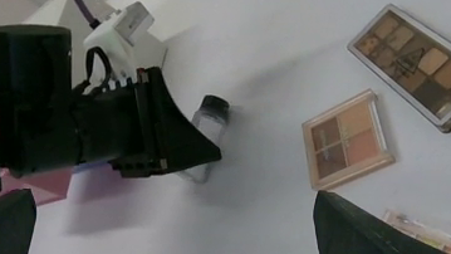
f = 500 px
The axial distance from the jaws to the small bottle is 26.7 centimeters.
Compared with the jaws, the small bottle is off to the right.
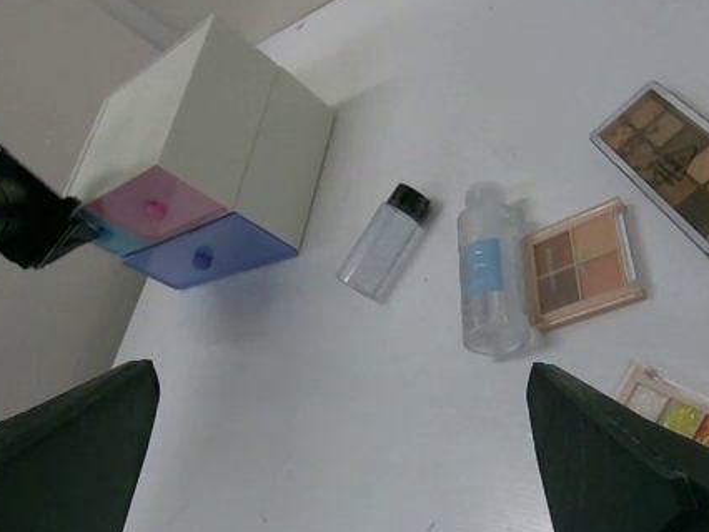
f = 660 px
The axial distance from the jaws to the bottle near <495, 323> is 15.7 centimeters.
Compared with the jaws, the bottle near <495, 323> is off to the right.
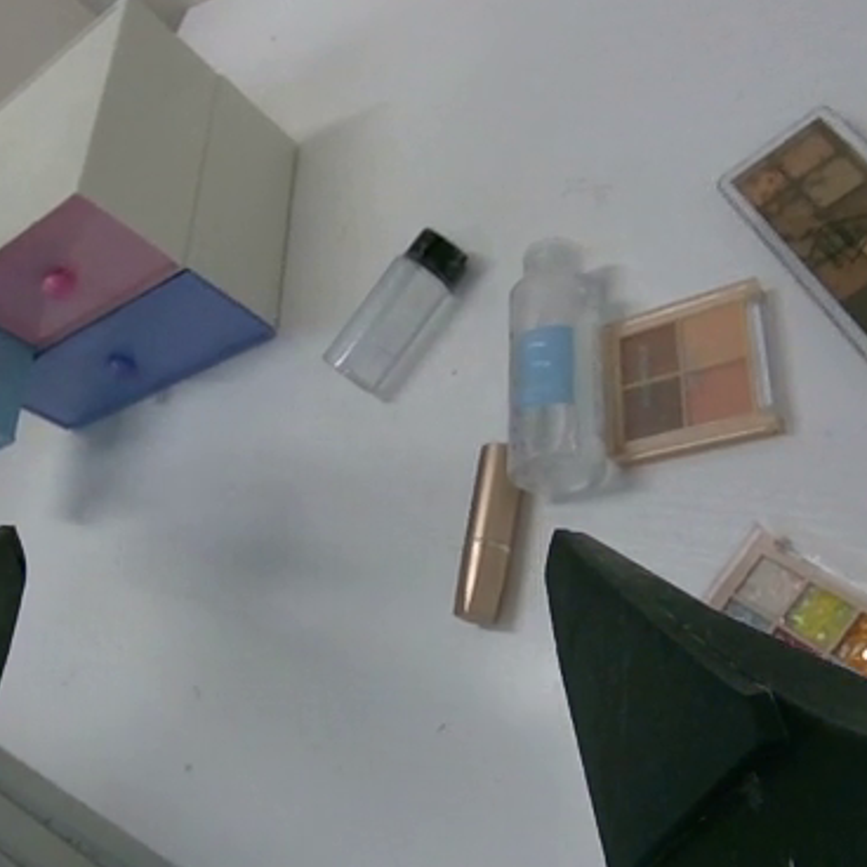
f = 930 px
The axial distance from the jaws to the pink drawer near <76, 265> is 35.4 centimeters.
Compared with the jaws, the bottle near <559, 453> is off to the right.
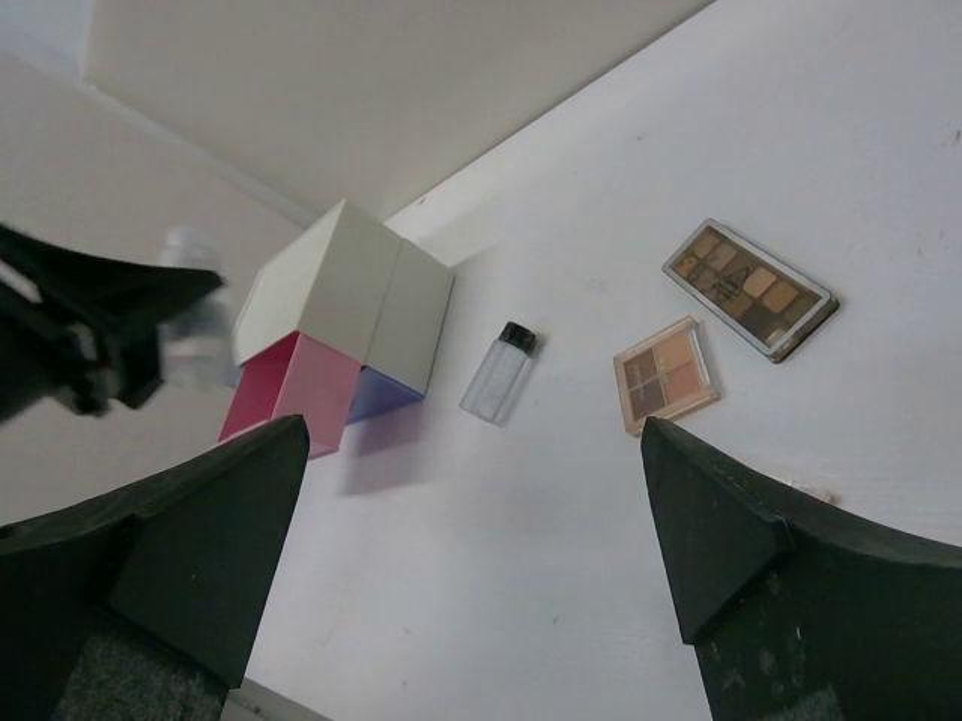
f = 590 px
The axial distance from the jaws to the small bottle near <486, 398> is 22.6 centimeters.
